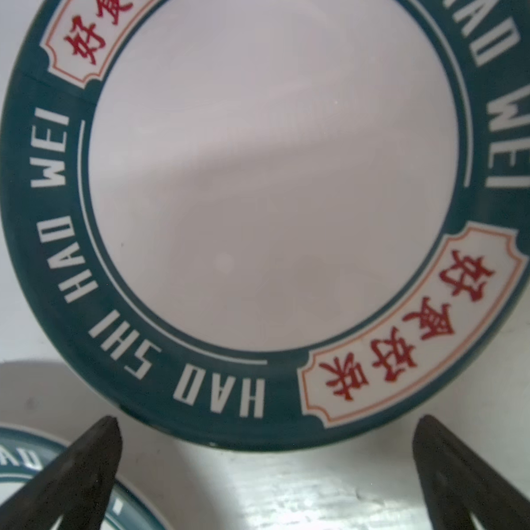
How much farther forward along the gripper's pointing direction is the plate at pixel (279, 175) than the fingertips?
Around 2 inches
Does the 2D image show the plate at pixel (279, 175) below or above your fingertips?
Above
